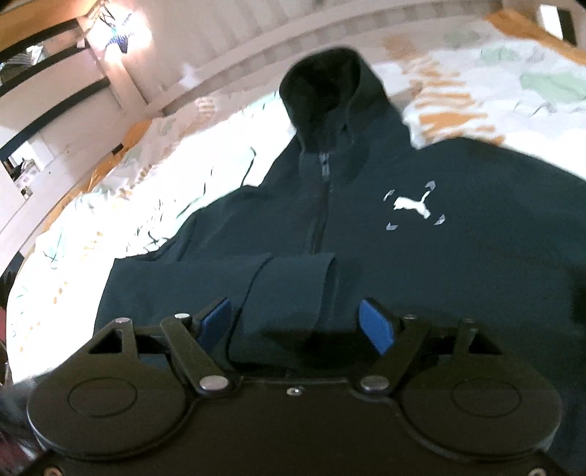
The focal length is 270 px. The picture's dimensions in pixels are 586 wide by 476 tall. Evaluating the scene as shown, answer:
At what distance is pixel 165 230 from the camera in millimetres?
394

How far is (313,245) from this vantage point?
0.705 ft

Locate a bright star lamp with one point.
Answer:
(116, 33)

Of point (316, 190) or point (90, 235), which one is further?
point (90, 235)

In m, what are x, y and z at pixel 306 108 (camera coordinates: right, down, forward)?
(0.014, -0.200, 0.377)

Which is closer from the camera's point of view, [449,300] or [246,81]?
[449,300]

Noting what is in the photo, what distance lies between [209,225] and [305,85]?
0.877ft

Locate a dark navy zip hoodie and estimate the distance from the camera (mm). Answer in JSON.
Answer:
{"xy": [421, 256], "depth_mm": 167}

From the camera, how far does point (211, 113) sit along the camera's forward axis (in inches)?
39.64

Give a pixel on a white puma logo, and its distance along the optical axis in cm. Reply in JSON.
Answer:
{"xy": [412, 204], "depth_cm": 20.1}

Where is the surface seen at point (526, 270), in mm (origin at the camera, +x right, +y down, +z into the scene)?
(138, 17, 120)

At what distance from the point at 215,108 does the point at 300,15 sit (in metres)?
0.523

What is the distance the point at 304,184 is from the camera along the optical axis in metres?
0.276

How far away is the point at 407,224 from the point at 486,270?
2.80 inches

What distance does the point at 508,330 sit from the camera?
0.106 metres

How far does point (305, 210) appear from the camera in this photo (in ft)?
0.812

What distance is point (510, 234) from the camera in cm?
14.0

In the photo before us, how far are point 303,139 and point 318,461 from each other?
0.334 metres

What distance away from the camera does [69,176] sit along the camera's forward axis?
834 mm

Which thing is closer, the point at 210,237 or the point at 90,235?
the point at 210,237
